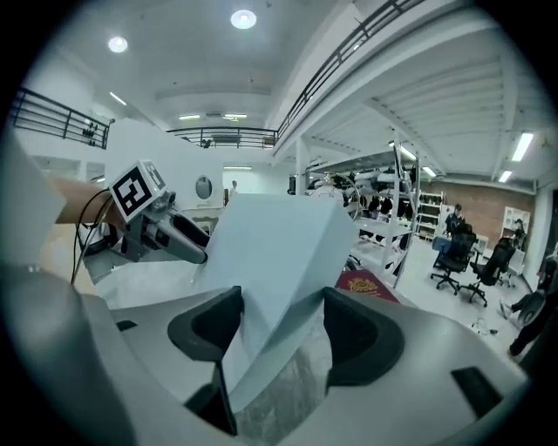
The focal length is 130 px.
camera range to the spot at (202, 196) ... 3.08 metres
lens-to-spot at (302, 114) distance ... 2.09 metres
camera-to-spot at (384, 183) distance ... 1.12 metres
nearest to cam (the spot at (197, 146)|the spot at (379, 253)) ... the spot at (379, 253)
